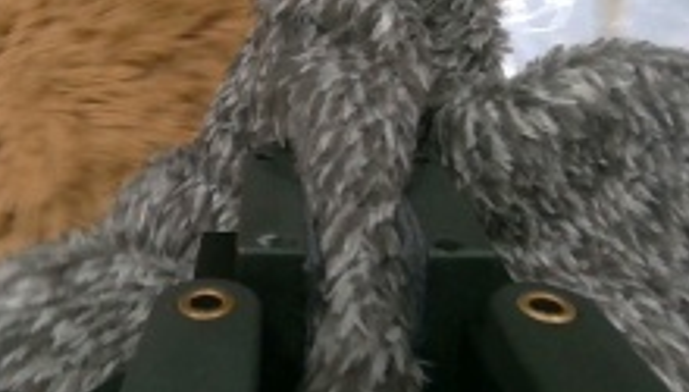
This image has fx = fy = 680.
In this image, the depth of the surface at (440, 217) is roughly 8.4 cm.
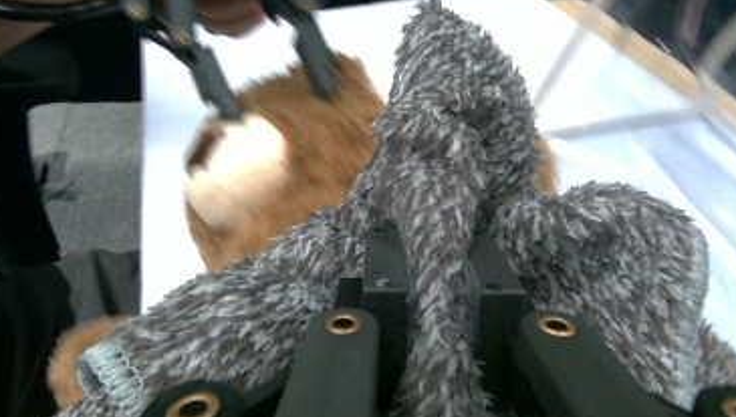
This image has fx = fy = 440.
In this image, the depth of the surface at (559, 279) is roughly 9.2 cm.
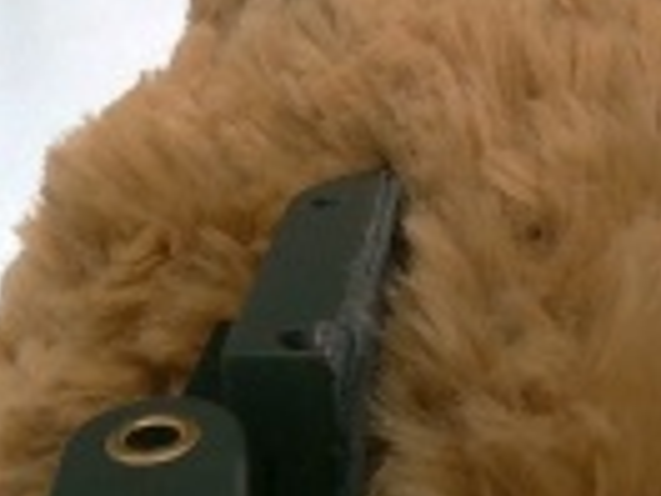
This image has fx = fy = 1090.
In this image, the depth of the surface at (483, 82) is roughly 10.5 cm.
